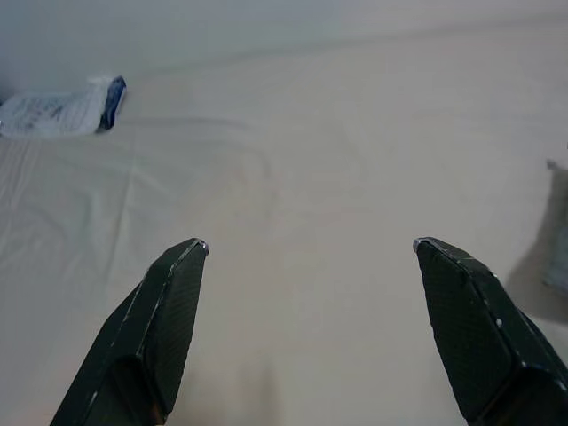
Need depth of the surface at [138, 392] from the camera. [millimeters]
68 millimeters
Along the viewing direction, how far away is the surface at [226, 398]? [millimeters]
362 millimeters
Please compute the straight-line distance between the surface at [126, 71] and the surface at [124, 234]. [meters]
0.484 meters
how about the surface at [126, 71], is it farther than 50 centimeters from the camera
yes
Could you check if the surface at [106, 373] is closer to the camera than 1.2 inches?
no
